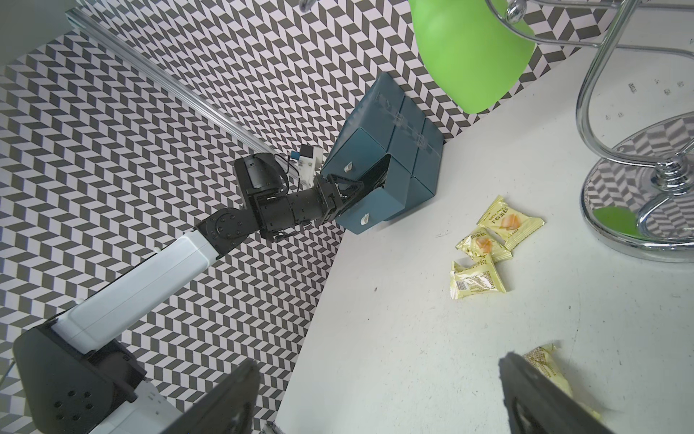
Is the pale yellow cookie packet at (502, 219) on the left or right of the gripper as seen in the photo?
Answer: Right.
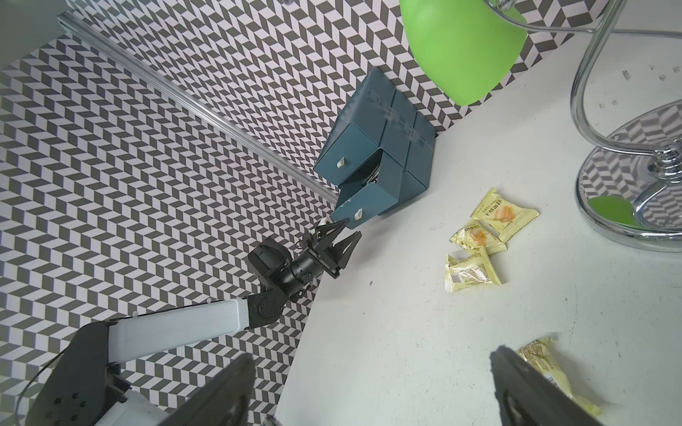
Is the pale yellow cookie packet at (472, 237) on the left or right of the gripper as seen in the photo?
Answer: Right.
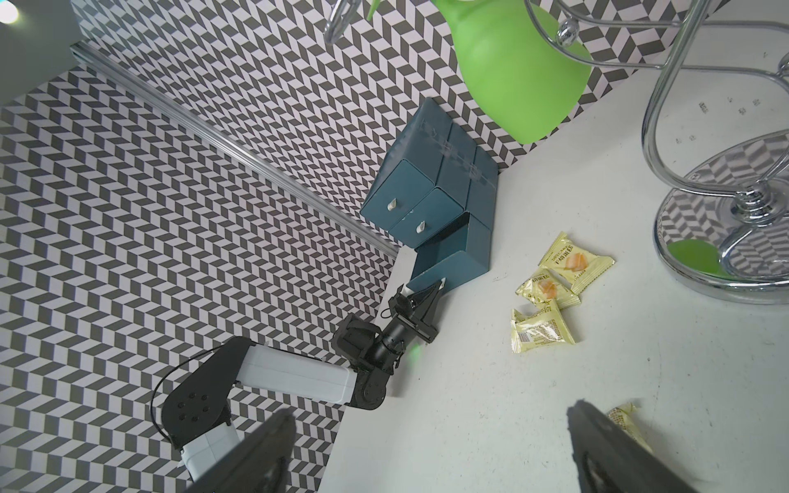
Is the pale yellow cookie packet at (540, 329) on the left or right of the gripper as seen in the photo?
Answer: Right.
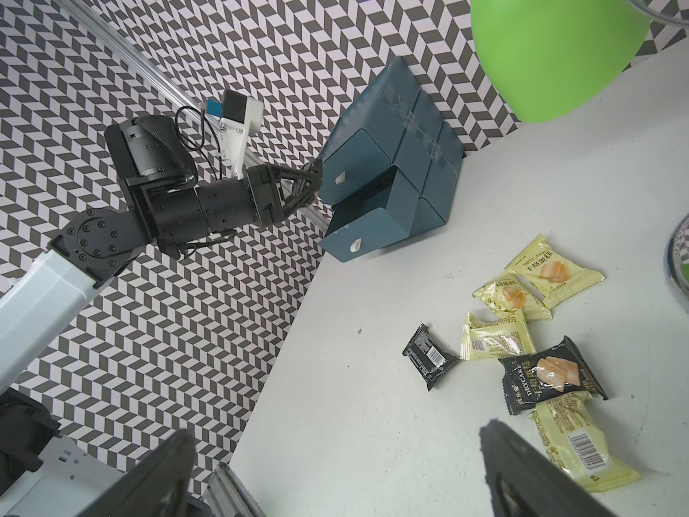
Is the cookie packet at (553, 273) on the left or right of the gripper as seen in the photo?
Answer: Right.
